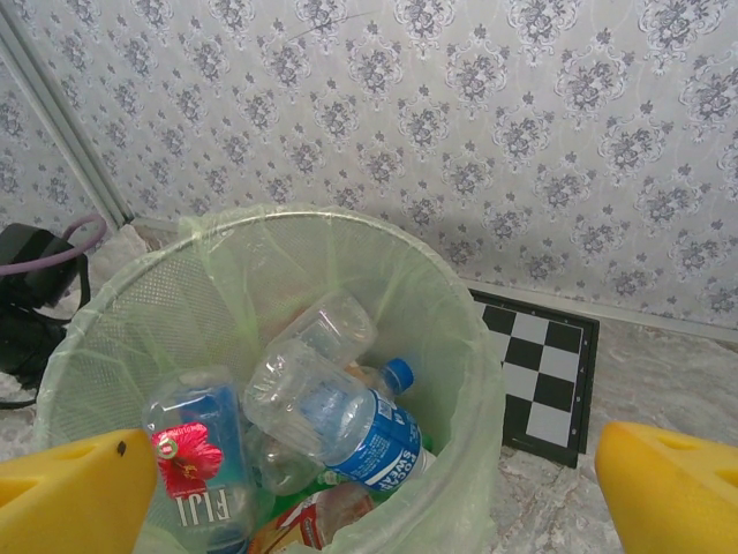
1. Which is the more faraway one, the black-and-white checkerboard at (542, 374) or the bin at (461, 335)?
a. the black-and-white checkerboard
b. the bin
a.
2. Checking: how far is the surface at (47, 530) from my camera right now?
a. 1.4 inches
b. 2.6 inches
b.
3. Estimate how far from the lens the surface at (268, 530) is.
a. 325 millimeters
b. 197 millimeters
a.
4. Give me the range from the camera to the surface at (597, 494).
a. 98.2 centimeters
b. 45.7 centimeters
b.
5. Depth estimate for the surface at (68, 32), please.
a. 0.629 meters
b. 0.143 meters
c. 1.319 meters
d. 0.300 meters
a.
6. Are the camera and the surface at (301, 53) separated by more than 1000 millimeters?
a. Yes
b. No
b.
